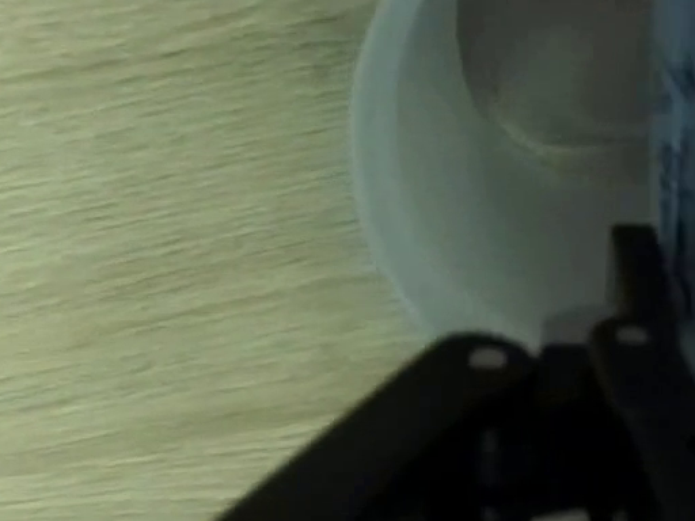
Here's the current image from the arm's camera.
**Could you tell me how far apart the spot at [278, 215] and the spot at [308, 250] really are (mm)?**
13 mm

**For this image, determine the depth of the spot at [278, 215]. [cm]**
27.4 cm

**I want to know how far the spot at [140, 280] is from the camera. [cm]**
28.9 cm

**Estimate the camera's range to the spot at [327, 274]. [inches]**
11.1 in

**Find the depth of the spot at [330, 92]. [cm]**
25.3 cm

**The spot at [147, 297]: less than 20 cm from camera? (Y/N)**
N

